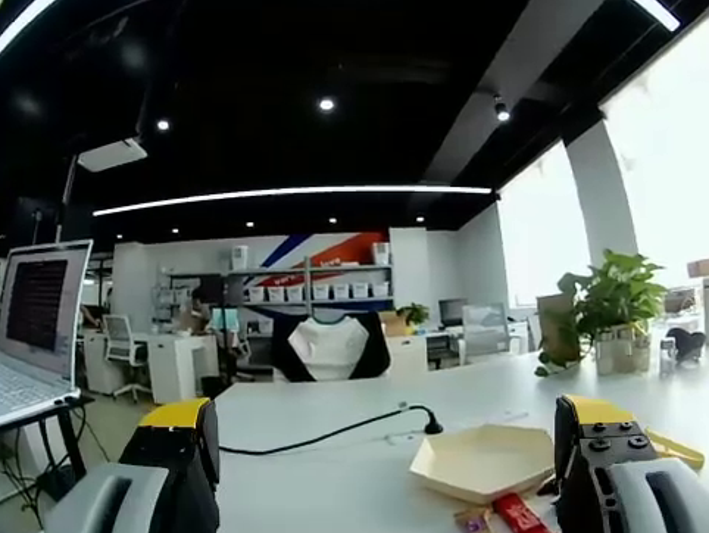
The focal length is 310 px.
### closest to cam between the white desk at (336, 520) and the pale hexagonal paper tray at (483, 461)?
The white desk is closer.

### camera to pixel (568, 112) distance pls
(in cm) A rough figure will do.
Close to 232 centimetres.

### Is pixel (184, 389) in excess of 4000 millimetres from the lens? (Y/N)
N

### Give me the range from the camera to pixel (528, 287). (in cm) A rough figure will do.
The depth is 349 centimetres.

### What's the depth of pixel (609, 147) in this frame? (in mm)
Pixel (609, 147) sits about 1898 millimetres away.

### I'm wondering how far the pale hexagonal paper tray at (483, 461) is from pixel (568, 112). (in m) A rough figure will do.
approx 3.36 metres

